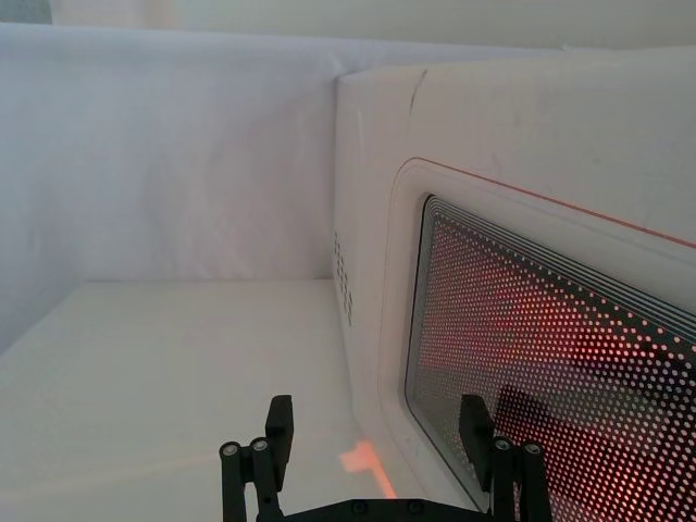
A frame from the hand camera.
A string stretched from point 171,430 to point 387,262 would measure twenty-two centimetres.
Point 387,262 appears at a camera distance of twenty-six centimetres.
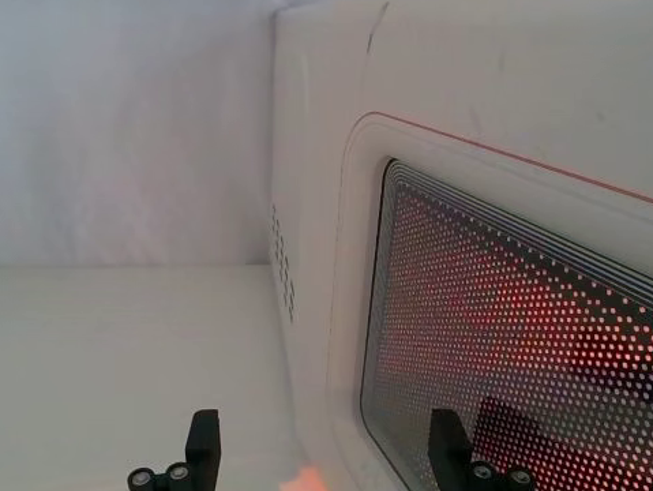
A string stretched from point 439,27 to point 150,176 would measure forty-two centimetres.
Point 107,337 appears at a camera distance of forty-three centimetres.
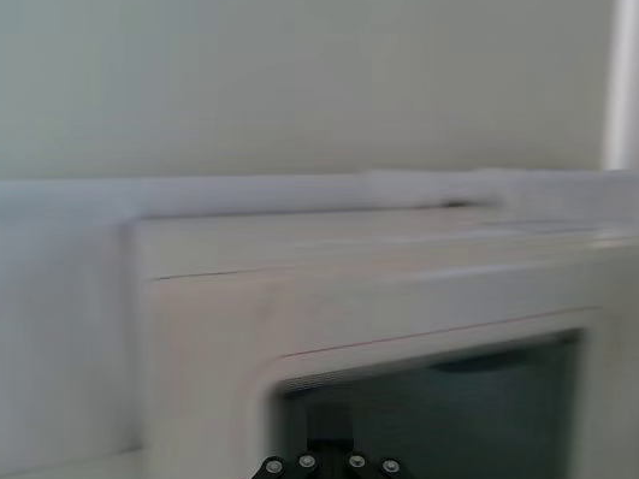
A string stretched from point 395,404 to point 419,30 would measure sixty-four centimetres.
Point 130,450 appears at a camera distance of fifty centimetres.
